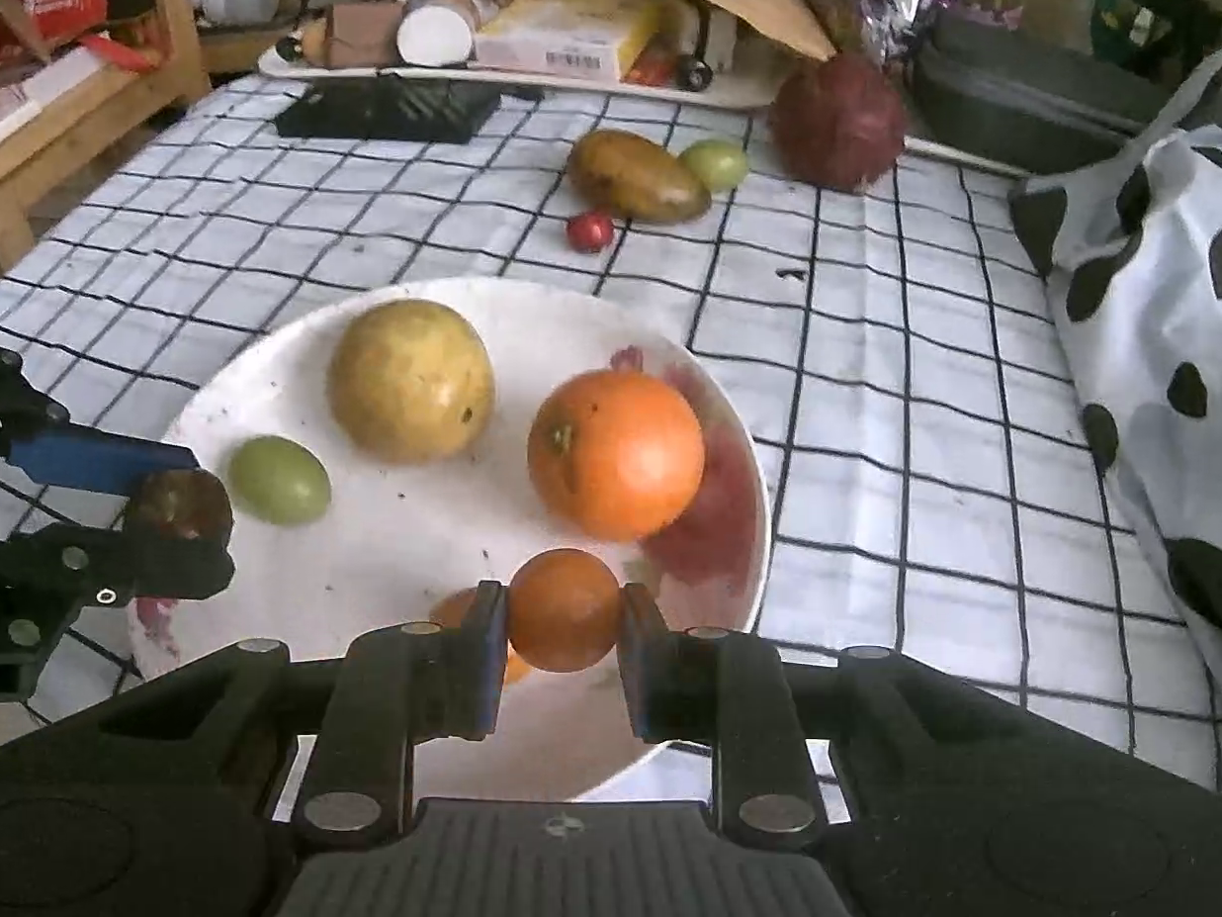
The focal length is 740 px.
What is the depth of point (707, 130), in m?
0.426
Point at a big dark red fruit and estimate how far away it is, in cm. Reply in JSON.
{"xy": [838, 120], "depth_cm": 34.0}
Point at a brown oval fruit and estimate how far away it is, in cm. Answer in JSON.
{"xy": [636, 176], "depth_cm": 34.0}
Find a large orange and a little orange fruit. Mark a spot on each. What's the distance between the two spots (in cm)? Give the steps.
Large orange: pixel (616, 453), depth ≈ 20.0 cm
Little orange fruit: pixel (564, 609), depth ≈ 13.3 cm
Gap across the image ≈ 3.0 cm
Depth gap = 20.0 - 13.3 = 6.7 cm
Straight-line distance = sqrt(gap across the image^2 + depth gap^2) = sqrt(3.0^2 + 6.7^2) = 7.3 cm
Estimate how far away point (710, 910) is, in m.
0.044
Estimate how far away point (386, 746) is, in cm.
6.8
